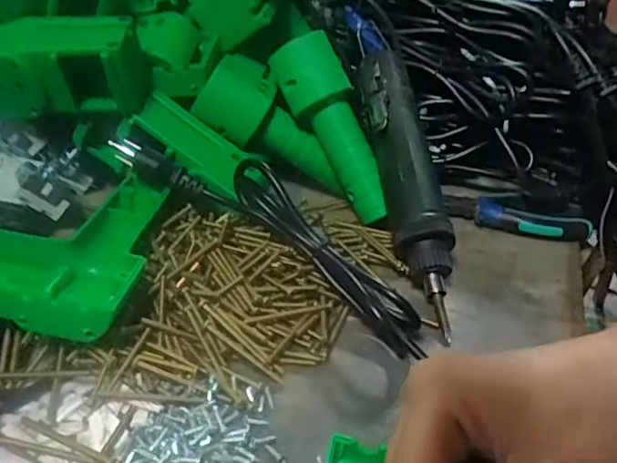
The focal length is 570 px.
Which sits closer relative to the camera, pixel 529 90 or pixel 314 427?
pixel 314 427

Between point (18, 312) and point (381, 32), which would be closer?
point (18, 312)

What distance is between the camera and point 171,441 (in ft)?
0.913

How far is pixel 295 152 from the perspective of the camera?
18.48 inches

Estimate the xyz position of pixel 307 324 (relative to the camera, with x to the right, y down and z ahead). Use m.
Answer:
(-0.001, 0.057, 0.351)

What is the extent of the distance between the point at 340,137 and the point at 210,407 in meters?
0.234

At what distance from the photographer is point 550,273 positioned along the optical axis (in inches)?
16.86

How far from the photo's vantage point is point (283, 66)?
431 millimetres

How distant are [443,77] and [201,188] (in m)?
0.241

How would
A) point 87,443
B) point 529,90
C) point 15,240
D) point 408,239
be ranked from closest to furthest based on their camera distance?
point 87,443 → point 15,240 → point 408,239 → point 529,90

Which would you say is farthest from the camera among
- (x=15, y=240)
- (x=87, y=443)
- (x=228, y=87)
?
(x=228, y=87)

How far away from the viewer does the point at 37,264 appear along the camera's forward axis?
0.328 meters

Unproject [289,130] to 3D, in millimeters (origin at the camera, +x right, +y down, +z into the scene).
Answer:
(-15, -81, 461)

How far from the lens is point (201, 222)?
15.42 inches

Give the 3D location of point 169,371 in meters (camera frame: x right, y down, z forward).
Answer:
(-0.076, 0.076, 0.312)

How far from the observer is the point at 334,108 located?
0.442 metres

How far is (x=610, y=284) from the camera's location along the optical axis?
0.559m

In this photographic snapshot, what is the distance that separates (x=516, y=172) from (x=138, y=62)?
0.327m

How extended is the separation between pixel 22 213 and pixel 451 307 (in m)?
0.313

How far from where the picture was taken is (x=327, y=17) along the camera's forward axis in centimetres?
54.5

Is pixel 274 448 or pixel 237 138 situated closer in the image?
pixel 274 448

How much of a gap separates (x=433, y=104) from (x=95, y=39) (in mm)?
284

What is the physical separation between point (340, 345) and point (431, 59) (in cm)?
28.7
